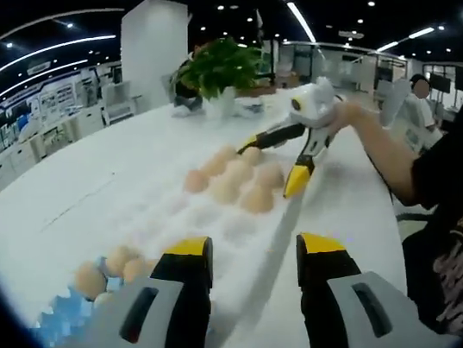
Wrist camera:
> Would the brown egg seen at (196, 183) need a longer hook than the potted plant to pull it in to the camera?
No
> Suppose the image is a map with north at the bottom. Is the tan egg seen at (257, 200) north of the potted plant?
Yes
> Would the tan egg seen at (257, 200) need a longer hook than the potted plant to pull it in to the camera?
No
> If a scanner read this picture from top to bottom, which of the potted plant or the brown egg seen at (196, 183) would get scanned first?
The potted plant
